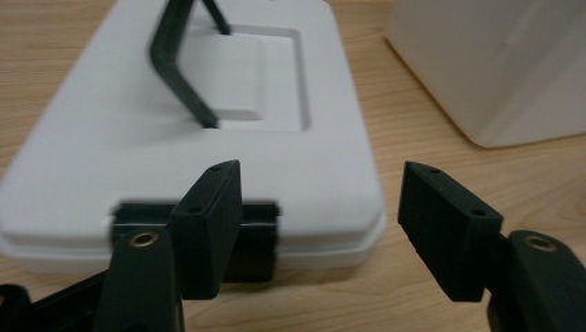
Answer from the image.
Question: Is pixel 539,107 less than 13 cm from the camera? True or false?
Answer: False.

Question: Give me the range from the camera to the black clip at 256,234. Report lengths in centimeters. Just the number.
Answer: 12.8

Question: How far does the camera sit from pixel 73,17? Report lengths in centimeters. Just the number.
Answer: 25.6

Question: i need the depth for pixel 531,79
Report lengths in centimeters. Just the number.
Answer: 16.3

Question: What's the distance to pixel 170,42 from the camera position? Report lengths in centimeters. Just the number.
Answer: 13.6

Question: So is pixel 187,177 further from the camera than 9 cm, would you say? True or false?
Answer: True.

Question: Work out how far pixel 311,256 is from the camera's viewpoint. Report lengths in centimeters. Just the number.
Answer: 13.7

